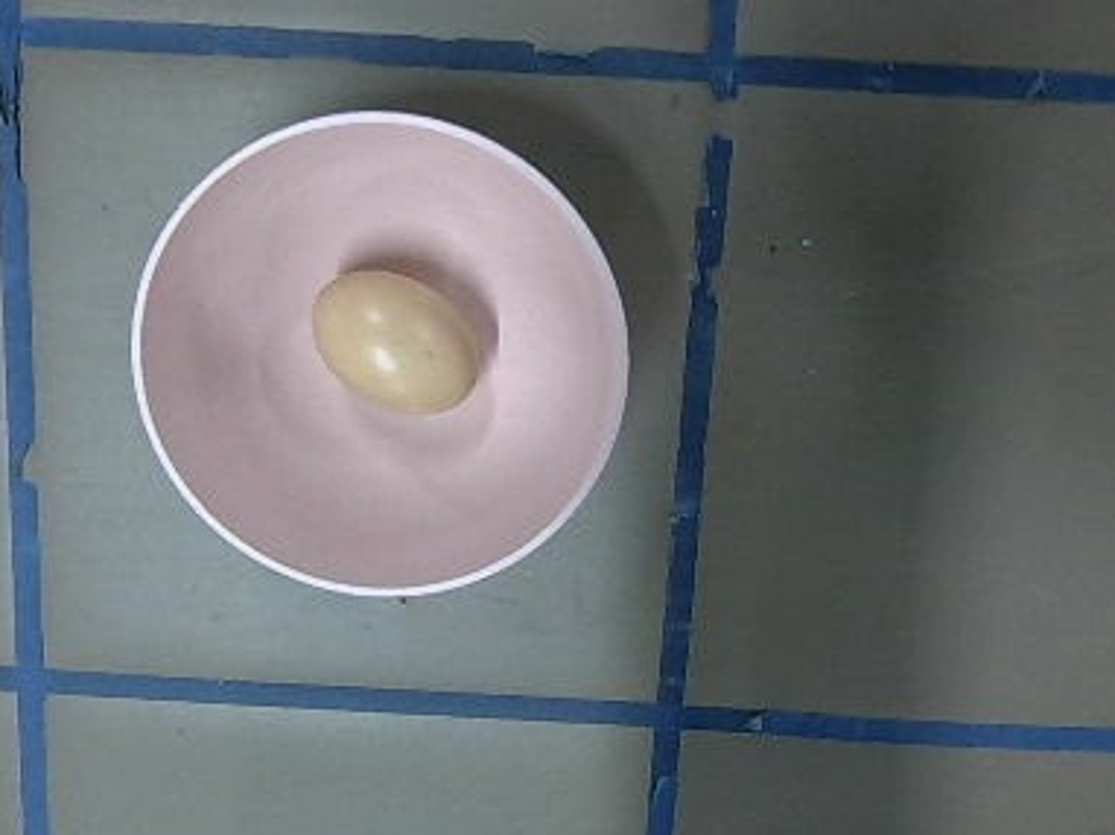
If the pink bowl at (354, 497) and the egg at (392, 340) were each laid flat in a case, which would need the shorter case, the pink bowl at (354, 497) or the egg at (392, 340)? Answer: The egg
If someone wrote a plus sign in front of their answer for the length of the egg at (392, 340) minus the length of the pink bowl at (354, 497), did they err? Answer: Yes
